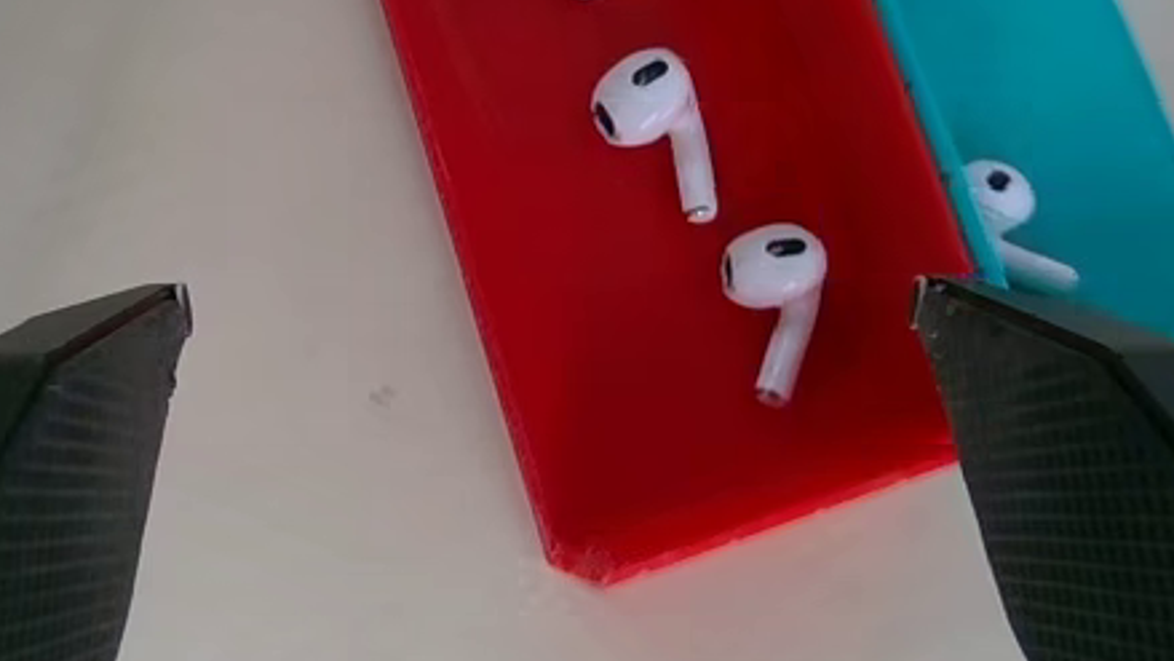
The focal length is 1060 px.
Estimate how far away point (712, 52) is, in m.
0.248
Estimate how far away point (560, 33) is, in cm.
24.4
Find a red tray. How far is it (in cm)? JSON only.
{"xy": [466, 151], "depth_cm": 23.5}
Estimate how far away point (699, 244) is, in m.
0.235
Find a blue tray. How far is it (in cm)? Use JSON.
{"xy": [1121, 97], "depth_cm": 26.3}
